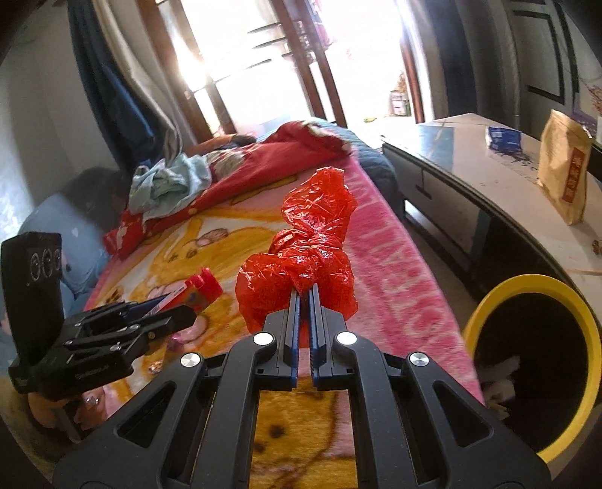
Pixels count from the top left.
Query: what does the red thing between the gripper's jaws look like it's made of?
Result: it looks like thin, shiny plastic.
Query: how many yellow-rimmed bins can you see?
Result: just one
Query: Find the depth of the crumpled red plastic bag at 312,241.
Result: 14.8 cm
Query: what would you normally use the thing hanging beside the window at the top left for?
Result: it's a curtain, used to block light and give some privacy.
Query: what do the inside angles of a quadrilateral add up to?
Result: they add up to 360 degrees.
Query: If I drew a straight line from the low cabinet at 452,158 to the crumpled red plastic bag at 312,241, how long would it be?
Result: 75.3 cm
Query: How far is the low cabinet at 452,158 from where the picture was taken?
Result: 63.2 cm
